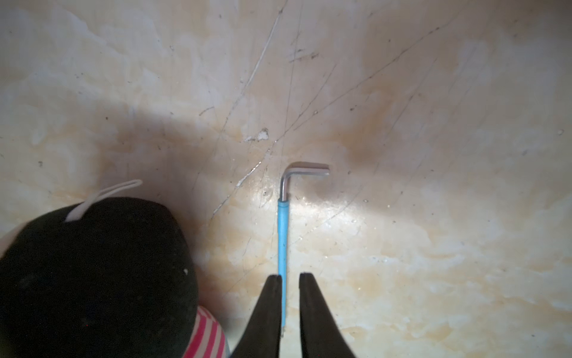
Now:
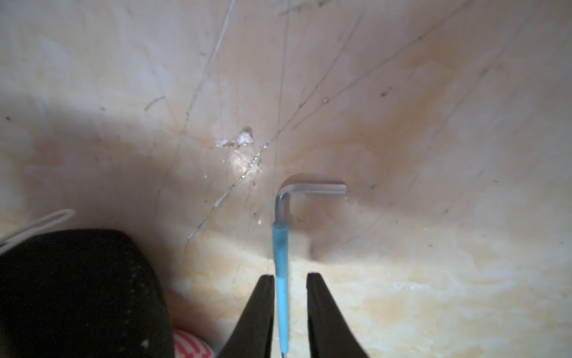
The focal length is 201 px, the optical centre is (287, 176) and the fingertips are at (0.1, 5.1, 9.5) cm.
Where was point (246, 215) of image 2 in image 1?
[259, 194]
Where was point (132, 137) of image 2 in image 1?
[187, 133]
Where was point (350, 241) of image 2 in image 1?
[334, 216]
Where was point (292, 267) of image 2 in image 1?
[291, 239]
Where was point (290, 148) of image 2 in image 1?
[292, 143]
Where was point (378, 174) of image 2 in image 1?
[351, 163]
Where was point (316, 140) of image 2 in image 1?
[310, 138]
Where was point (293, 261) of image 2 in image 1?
[292, 234]
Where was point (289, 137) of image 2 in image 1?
[291, 136]
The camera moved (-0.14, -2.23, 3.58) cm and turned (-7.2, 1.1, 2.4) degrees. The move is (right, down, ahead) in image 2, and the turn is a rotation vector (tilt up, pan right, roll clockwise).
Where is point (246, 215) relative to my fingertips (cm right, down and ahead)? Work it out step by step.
Match in image 1: (259, 194)
Lens distortion: small
Corrected for the turn = (259, 194) rotated by (7.2, -1.1, -2.4) degrees = (255, 170)
Parallax in y = 170 - 215 = -45 px
Pixels from centre = 170 - 176 = -6 px
Depth = (focal length * move down - pixels from centre * move ahead) / parallax = (201 * (-2.23) - (-6) * 3.58) / (-45) = (-448.23 - (-21.48)) / (-45) = -426.75 / (-45) = 9.5 cm
Right of the camera = (x - centre x) * depth / focal length = (246 - 287) * 9.5 / 201 = -1.9 cm
Down from the camera = (y - centre y) * depth / focal length = (215 - 176) * 9.5 / 201 = 1.8 cm
From the fingertips = (right, down, depth) - fingertips = (-1.9, 1.8, 9.5) - (0.1, 5.1, 9.5) = (-2.0, -3.3, 0.0) cm
Would the fingertips close on that exact spot? no
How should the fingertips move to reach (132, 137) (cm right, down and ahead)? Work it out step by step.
Match in image 1: (187, 133)
Lens distortion: small
Corrected for the turn = (187, 133) rotated by (7.2, -1.1, -2.4) degrees = (176, 110)
Parallax in x = 176 - 132 = 44 px
Pixels from centre = 176 - 287 = -111 px
Depth = (focal length * move right - pixels from centre * move ahead) / parallax = (201 * (-0.14) - (-111) * 3.58) / 44 = (-28.14 - (-397.38)) / 44 = 369.24 / 44 = 8.4 cm
Right of the camera = (x - centre x) * depth / focal length = (132 - 287) * 8.4 / 201 = -6.5 cm
Down from the camera = (y - centre y) * depth / focal length = (137 - 176) * 8.4 / 201 = -1.6 cm
From the fingertips = (right, down, depth) - fingertips = (-6.5, -1.6, 8.4) - (0.1, 5.1, 9.5) = (-6.6, -6.7, -1.1) cm
Would the fingertips close on that exact spot? no
